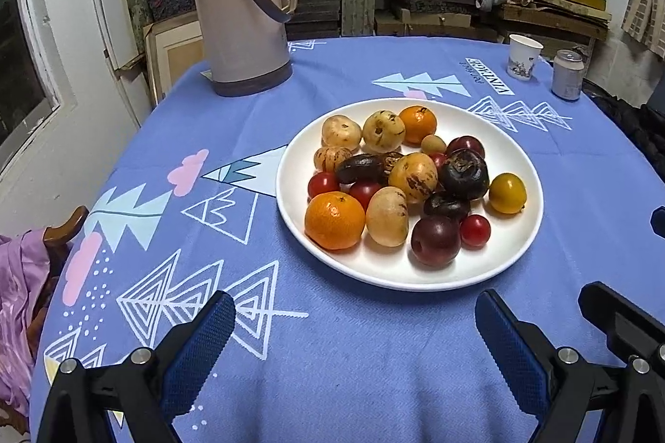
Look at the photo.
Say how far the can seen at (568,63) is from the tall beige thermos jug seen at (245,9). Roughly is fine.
58 cm

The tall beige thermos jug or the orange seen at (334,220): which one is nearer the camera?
The orange

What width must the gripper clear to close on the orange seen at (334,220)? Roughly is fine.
5 cm

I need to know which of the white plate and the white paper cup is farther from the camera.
The white paper cup

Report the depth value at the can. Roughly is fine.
41 cm

